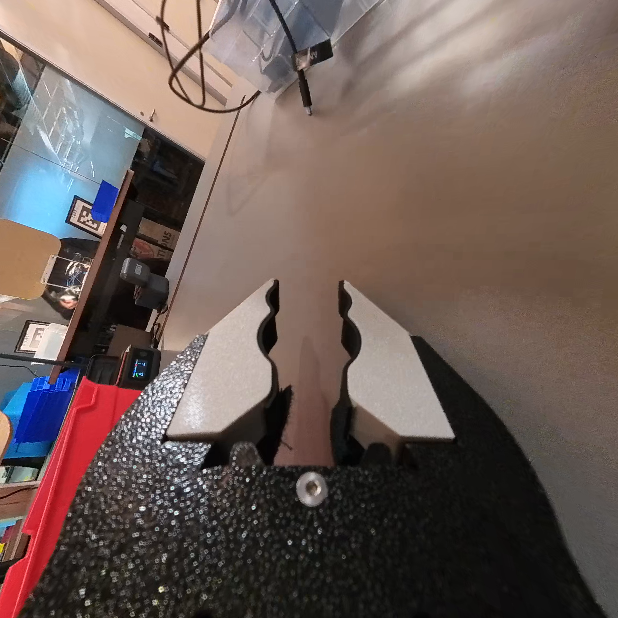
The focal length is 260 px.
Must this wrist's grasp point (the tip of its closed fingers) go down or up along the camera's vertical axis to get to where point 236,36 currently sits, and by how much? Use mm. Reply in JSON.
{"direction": "up", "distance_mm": 300}

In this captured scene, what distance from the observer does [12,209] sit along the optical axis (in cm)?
268.7

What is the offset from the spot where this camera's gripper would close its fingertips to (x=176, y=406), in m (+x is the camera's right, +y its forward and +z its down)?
(-0.035, -0.083, 0.041)

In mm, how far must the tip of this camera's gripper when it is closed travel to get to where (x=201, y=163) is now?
4395

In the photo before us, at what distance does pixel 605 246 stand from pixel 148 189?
4.242 meters

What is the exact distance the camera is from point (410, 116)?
166mm

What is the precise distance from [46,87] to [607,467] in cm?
457.2

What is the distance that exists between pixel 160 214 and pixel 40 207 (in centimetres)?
213.4

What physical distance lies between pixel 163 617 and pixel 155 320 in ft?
1.910

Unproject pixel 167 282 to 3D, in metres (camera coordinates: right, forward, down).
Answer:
(-0.319, 0.585, -0.061)

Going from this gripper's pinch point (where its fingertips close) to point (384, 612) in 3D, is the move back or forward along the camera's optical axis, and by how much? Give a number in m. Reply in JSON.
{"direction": "back", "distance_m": 0.115}

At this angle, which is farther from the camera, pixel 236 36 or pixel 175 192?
pixel 175 192

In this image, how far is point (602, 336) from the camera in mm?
79

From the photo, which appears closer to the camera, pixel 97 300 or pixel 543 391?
pixel 543 391

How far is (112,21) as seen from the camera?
2.972 m

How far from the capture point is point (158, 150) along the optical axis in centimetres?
340.0

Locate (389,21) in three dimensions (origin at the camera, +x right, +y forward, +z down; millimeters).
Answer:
(67, 214, -238)

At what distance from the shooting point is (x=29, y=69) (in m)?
2.648

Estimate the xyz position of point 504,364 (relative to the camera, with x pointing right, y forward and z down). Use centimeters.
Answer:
(7.1, 9.5, 2.0)

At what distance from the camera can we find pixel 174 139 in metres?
3.399

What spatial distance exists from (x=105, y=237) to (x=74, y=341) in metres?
0.586

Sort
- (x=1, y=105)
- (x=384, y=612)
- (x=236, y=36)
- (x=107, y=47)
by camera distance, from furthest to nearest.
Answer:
(x=107, y=47), (x=1, y=105), (x=236, y=36), (x=384, y=612)

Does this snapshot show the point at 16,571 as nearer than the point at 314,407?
No

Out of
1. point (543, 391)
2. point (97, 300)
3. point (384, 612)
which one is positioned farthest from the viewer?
point (97, 300)

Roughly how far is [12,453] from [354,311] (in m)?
2.411

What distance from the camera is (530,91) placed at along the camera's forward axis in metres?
0.115

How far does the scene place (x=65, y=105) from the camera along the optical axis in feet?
9.302
